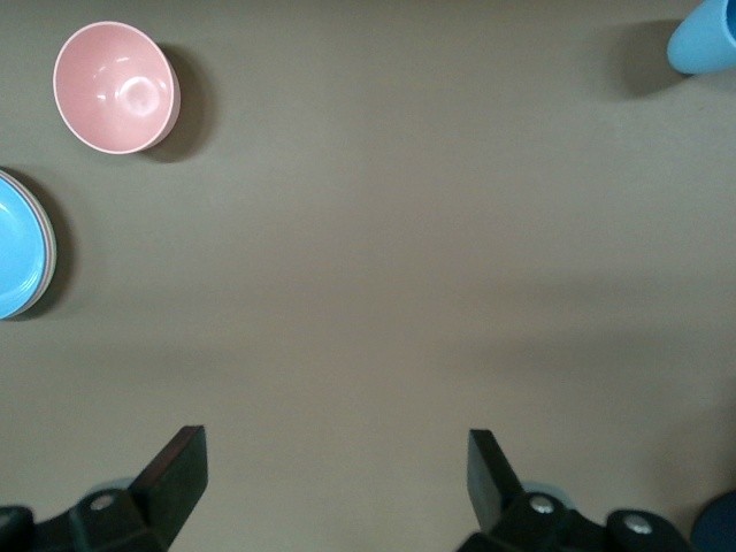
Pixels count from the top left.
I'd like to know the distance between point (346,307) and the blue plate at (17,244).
~43.0 cm
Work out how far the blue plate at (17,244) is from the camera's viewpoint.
~56.5 cm
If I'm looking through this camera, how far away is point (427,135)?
~51.5 cm
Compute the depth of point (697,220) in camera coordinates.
~51.1 cm
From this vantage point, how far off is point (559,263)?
~53.1 cm
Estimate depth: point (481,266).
~53.7 cm
